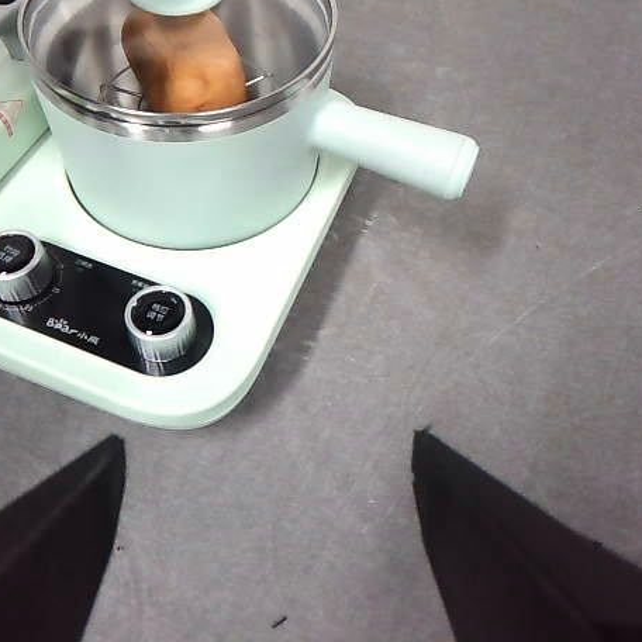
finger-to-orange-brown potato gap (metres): 0.248
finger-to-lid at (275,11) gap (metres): 0.302
